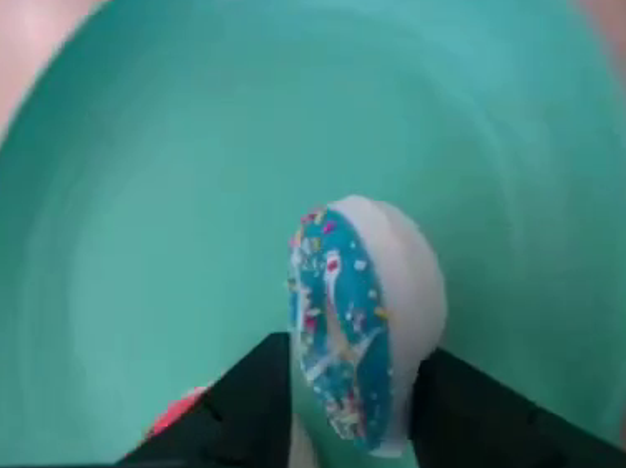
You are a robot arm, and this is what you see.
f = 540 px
To line the gripper up with the teal plate @ 117,211, it should move 76 mm left and 10 mm up.
The estimated depth of the teal plate @ 117,211 from the camera is 186 mm.
